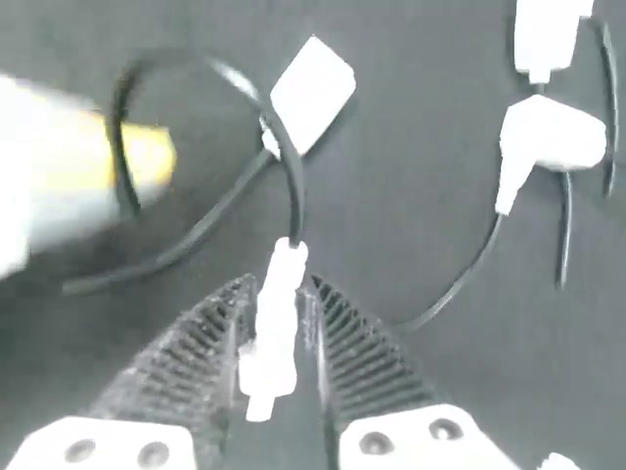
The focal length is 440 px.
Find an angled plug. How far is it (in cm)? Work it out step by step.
Pixel: (546, 132)
Edges: (514, 105), (551, 169)
Size in the image = √((551 − 514)² + (169 − 105)²) = 74 px
Real size ≈ 4.5 cm
Depth = focal length × real size / size in the image = 440 × 4.5 / 74 = 26.8 cm
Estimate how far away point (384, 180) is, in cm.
25.3
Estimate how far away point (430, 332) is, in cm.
25.0
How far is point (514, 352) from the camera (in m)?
0.260
